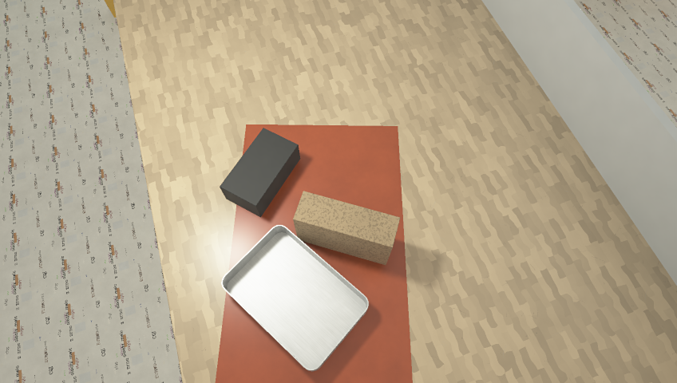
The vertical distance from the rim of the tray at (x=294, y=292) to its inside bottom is 3.9cm.
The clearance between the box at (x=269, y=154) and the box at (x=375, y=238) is 8.3cm.
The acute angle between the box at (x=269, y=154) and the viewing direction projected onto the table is 28 deg.
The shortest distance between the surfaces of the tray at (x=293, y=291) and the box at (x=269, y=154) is 5.1cm.
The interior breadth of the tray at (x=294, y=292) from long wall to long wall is 16.5cm.
